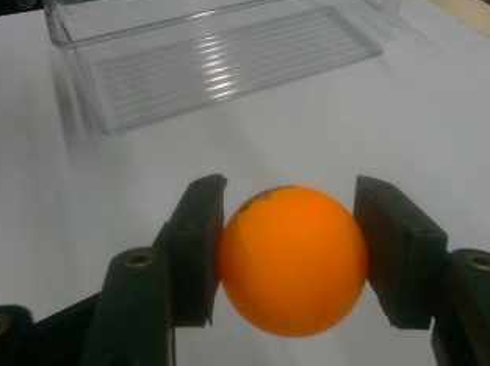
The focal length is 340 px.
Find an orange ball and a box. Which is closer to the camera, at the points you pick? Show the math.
Orange ball: pixel (293, 255), depth ≈ 6.5 cm
Box: pixel (154, 41), depth ≈ 20.7 cm
Comparison: 6.5 < 20.7
Answer: orange ball
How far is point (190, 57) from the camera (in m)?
0.299
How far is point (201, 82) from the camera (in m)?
0.280
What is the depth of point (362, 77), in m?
0.288
